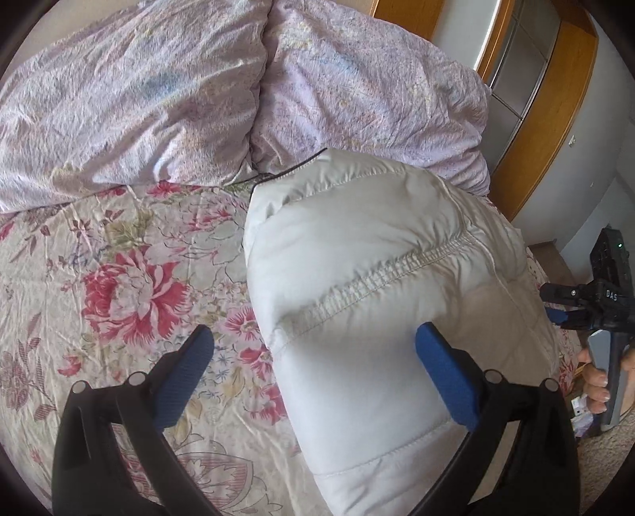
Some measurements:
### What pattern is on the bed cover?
It has a floral print with pink and red flowers and leaves.

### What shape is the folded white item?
Roughly rectangular with rounded corners

### In this picture, how far from the camera is the spot at (132,187)?
26.9 centimeters

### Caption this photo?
Folded padded item on a bed

### Say the depth of the spot at (209,319).
19.2 centimeters

### For my depth test, please say which of the spot at (212,408) and the floral-print bed cover at (131,286) is the farther object.
the floral-print bed cover at (131,286)

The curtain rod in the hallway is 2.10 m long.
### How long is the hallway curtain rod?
The hallway curtain rod is 2.10 m long.

